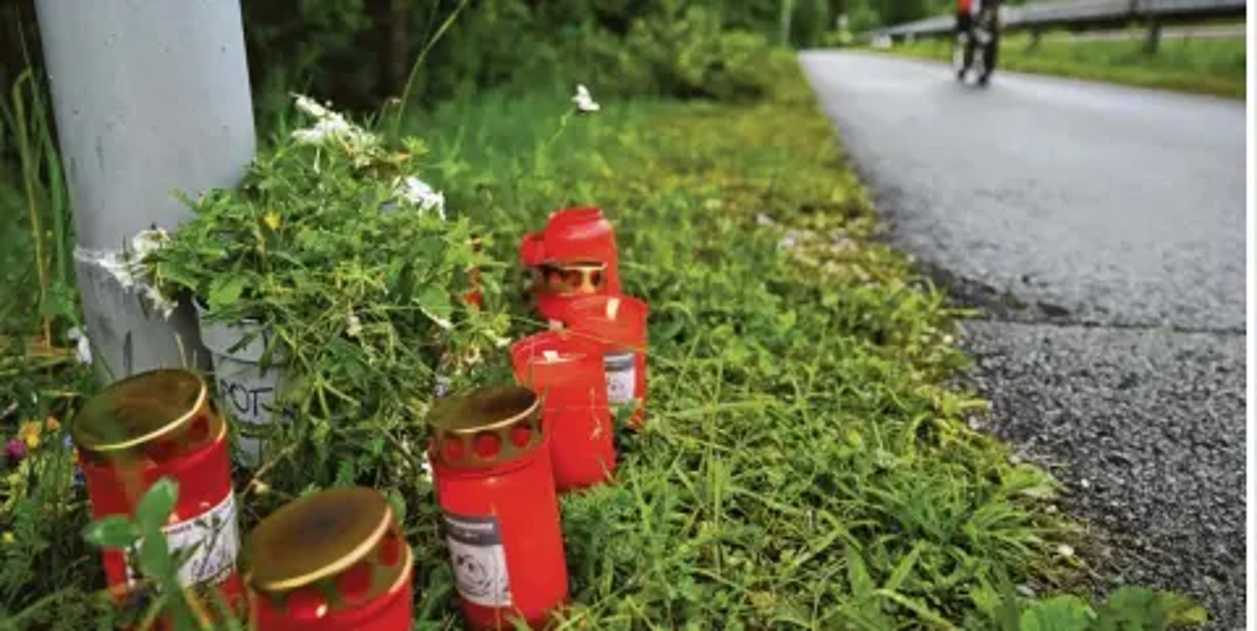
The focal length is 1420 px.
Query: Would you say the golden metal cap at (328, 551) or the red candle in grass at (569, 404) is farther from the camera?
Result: The red candle in grass
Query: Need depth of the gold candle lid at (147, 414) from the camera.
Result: 0.667 m
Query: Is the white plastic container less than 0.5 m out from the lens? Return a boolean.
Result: False
